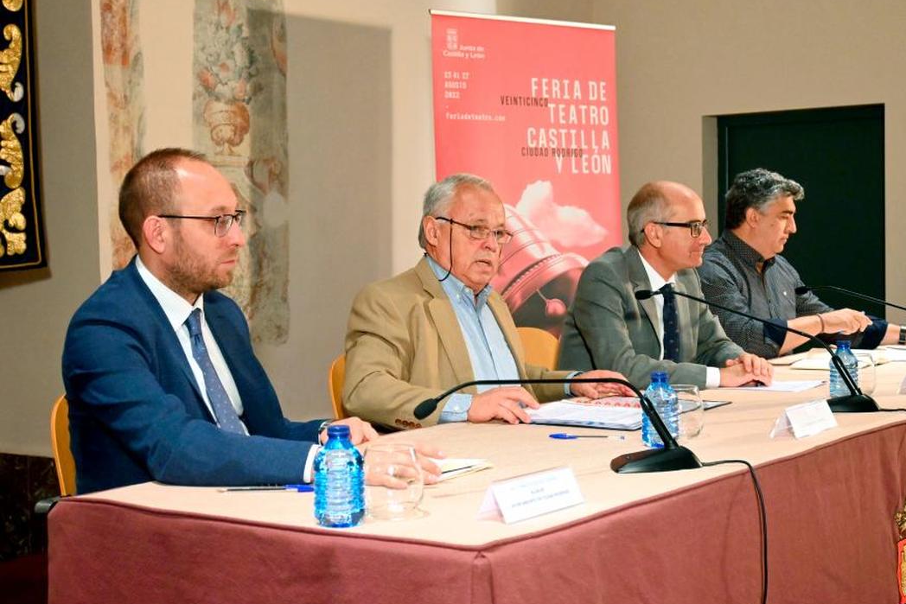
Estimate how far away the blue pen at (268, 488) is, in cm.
204.5
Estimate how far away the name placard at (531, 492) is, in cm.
176.4
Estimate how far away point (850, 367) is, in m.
3.107
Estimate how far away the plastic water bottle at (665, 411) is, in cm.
249.6
